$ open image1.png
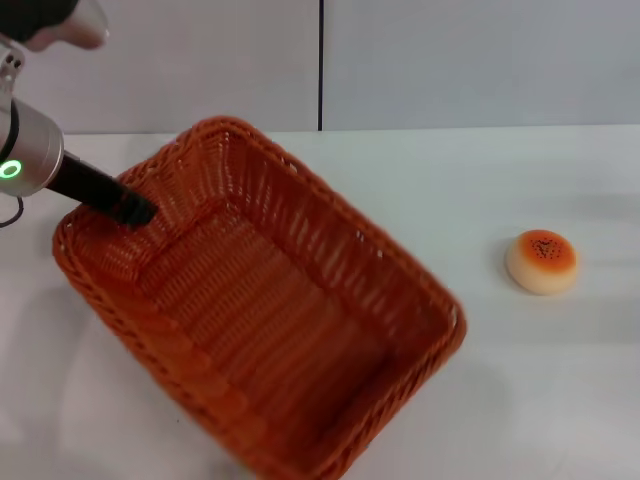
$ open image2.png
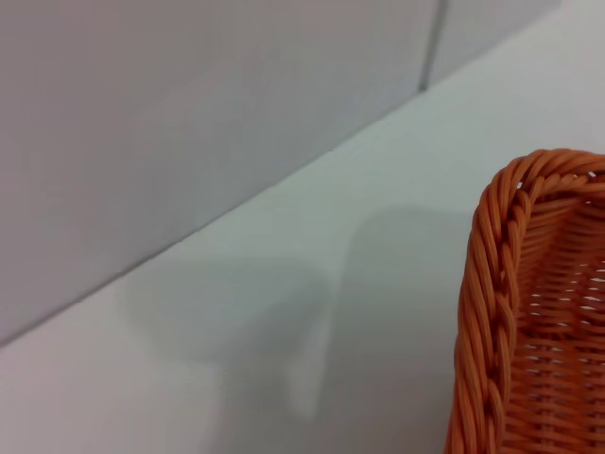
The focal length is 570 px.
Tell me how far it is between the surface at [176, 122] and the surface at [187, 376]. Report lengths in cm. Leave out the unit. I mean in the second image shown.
14.2
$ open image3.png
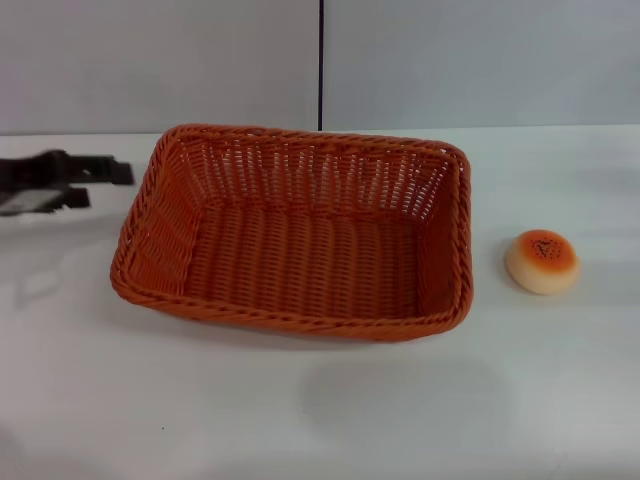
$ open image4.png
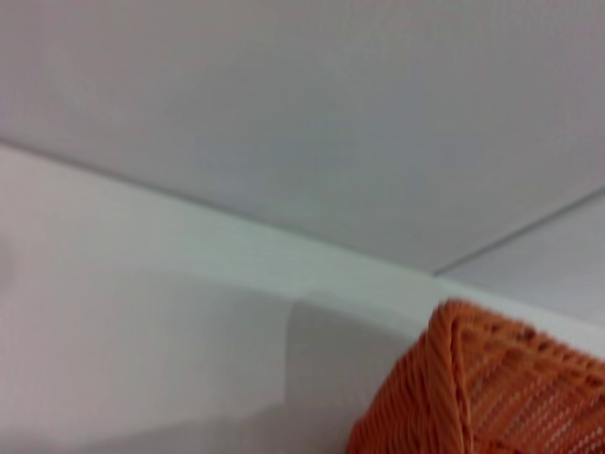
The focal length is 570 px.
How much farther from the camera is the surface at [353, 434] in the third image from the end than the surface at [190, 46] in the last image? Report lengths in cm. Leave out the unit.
5.4
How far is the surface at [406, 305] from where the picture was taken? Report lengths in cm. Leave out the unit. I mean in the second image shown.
34.9
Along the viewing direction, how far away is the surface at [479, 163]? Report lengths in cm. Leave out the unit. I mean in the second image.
39.8
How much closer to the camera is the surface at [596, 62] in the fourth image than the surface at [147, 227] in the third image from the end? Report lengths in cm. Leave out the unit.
9.1
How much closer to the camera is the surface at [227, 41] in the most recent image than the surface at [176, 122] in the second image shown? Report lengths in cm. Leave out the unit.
4.0
